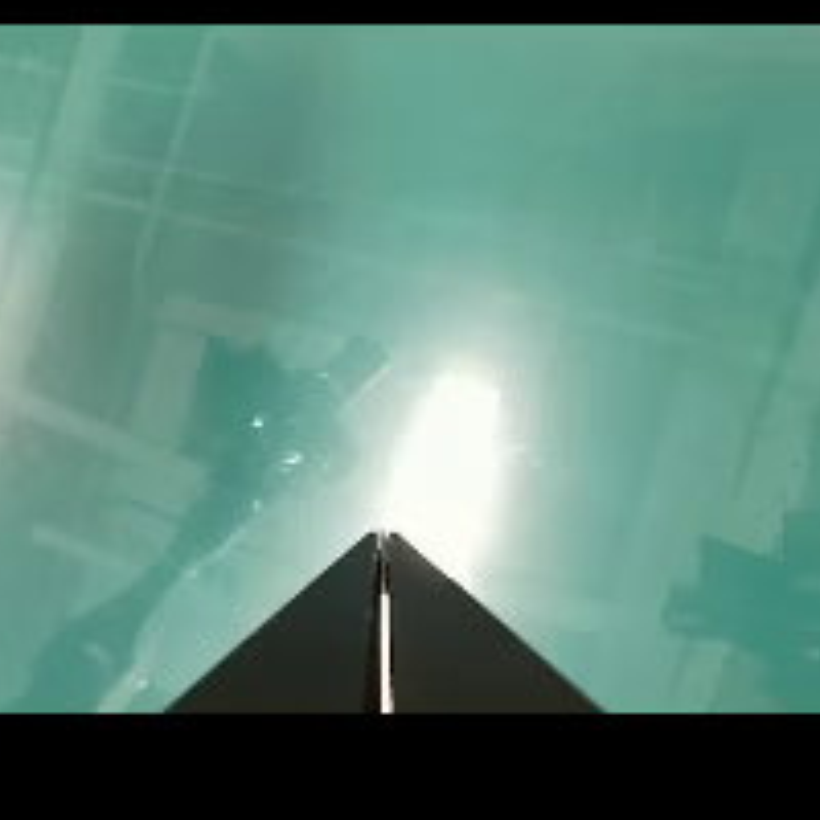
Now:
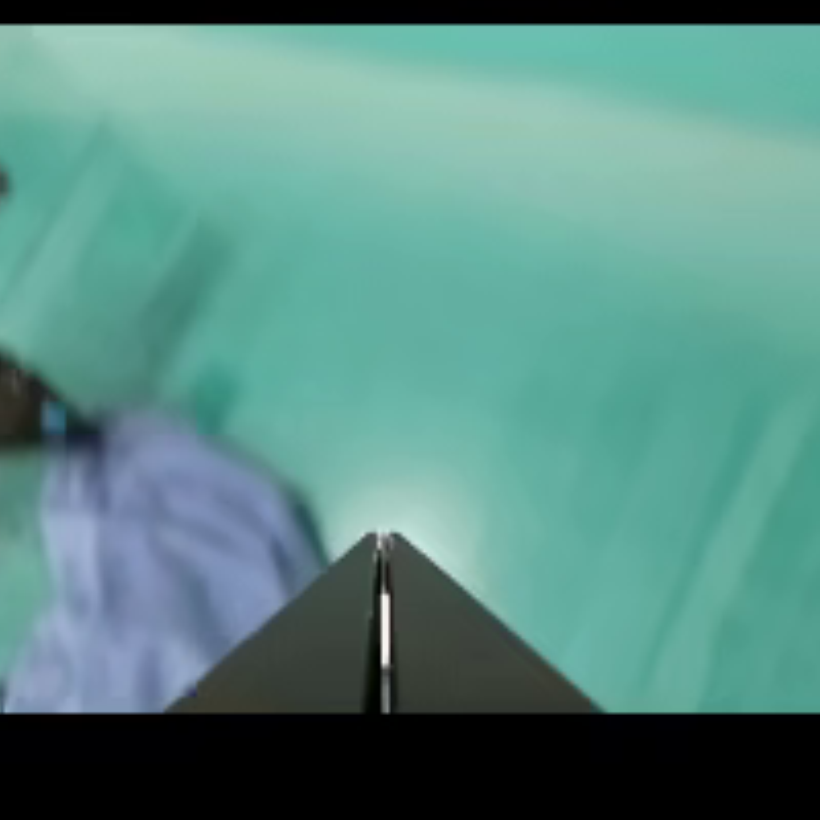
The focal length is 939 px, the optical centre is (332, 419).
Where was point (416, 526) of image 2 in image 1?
[383, 375]
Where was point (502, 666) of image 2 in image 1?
on the gripper
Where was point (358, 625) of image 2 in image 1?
on the gripper
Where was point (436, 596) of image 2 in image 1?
on the gripper
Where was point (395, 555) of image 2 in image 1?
on the gripper
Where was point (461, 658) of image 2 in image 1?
on the gripper
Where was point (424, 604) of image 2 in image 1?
on the gripper
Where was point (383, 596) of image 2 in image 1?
on the gripper
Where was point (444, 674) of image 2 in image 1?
on the gripper
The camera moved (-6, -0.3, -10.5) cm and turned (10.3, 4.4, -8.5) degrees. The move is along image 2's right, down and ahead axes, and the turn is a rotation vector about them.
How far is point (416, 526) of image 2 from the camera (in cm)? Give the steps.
Match in image 1: (383, 375)
Lens distortion: small
Corrected for the turn = (383, 375) rotated by (-10.3, -4.4, 8.5) degrees = (304, 547)
Shift in x = 304 - 416 = -112 px
Pixels from centre = 304 - 332 = -28 px
Depth = (focal length * move right - pixels from centre * move ahead) / shift = (939 * (-6) - (-28) * (-10.5)) / (-112) = (-5634 - 294) / (-112) = -5928 / (-112) = 52.9 cm
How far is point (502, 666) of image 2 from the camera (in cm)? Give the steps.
Match in image 1: it moves with the camera, so can't triangulate
Estimated depth: about 11.4 cm
